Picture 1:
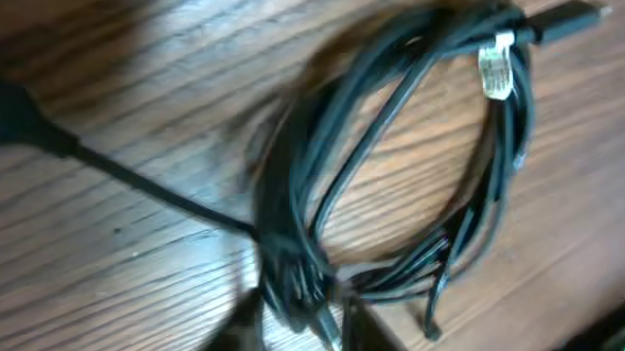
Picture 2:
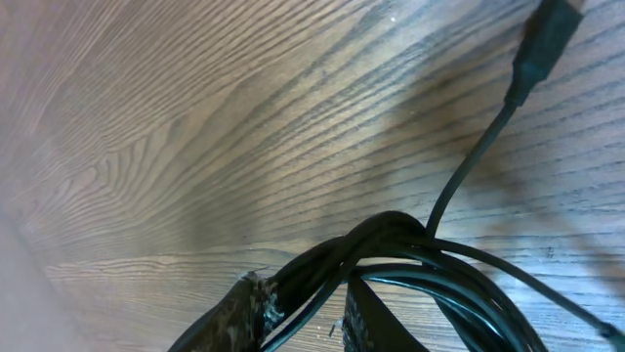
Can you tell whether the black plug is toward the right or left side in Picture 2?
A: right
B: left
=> A
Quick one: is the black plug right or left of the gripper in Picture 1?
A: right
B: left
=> B
